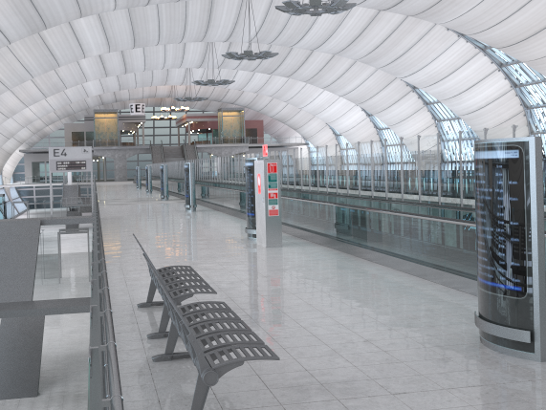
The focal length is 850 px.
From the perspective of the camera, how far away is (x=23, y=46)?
59.9m

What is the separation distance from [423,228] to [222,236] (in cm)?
897

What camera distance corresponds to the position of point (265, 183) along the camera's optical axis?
57.5ft

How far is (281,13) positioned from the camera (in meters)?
63.3

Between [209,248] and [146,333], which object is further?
[209,248]

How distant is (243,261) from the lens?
1522 cm

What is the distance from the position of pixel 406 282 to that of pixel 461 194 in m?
3.27

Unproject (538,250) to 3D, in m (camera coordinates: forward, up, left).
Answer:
(7.01, -0.38, -2.21)

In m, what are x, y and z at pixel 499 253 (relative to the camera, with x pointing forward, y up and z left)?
(7.35, -0.42, -1.98)

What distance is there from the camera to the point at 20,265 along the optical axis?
27.3 metres

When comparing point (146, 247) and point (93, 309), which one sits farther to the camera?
point (146, 247)

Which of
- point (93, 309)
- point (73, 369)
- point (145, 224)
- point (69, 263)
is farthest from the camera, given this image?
point (69, 263)

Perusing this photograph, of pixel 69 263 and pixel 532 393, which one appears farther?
pixel 69 263

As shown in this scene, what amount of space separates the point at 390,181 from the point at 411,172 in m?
1.28

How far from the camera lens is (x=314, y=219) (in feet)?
61.3

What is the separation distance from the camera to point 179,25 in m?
63.4

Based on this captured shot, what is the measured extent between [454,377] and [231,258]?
9.33 m

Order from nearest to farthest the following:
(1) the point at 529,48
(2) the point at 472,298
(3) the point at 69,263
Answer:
(2) the point at 472,298, (1) the point at 529,48, (3) the point at 69,263

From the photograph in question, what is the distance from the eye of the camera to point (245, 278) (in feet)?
42.3

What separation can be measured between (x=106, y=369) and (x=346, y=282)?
585 cm

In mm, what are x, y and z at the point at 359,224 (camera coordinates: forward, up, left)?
(15494, -348, -1577)

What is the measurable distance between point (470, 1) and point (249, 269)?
3939 centimetres

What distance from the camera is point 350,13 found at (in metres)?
63.4
